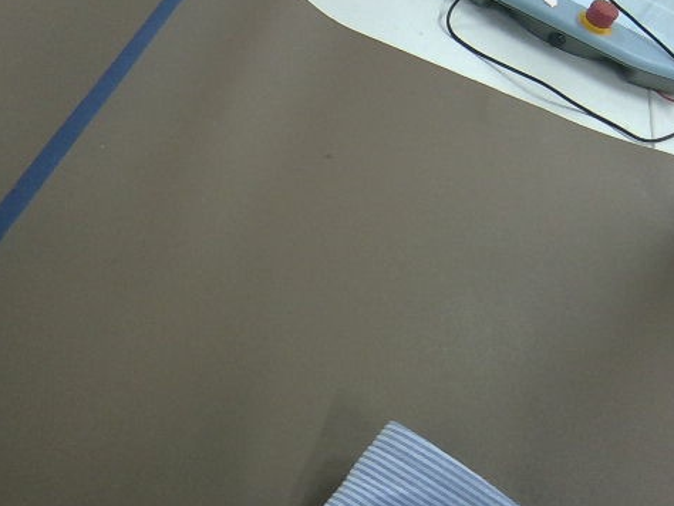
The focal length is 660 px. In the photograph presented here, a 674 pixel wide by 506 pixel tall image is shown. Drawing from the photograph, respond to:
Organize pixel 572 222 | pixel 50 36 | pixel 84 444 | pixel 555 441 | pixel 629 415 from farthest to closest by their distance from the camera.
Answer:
1. pixel 572 222
2. pixel 50 36
3. pixel 629 415
4. pixel 555 441
5. pixel 84 444

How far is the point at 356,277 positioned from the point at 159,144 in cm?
11.7

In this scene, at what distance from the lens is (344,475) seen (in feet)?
0.826

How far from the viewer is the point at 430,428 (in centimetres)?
27.6

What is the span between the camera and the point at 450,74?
431mm

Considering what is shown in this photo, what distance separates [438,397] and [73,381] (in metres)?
0.150

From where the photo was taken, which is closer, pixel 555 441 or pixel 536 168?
pixel 555 441

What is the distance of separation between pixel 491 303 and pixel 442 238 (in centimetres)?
4.2

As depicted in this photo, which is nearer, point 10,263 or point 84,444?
point 84,444

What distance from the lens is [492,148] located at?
15.75 inches

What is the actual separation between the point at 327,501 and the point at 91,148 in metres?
0.194

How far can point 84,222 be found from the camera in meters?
0.284

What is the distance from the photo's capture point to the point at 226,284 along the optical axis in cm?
28.8

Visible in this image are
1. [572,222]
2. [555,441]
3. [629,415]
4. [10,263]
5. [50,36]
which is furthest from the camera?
[572,222]

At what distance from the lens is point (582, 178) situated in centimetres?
40.8

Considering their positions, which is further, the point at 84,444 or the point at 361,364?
the point at 361,364

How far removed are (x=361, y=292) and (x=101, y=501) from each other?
14.4 centimetres

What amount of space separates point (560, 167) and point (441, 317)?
15.1 cm

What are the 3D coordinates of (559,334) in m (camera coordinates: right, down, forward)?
(0.108, 0.040, 0.329)

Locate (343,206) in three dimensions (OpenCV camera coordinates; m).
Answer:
(0.003, -0.023, 0.337)

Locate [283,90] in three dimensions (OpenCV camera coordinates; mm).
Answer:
(-30, -91, 375)

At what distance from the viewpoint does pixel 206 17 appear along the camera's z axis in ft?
1.287

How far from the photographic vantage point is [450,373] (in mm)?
296
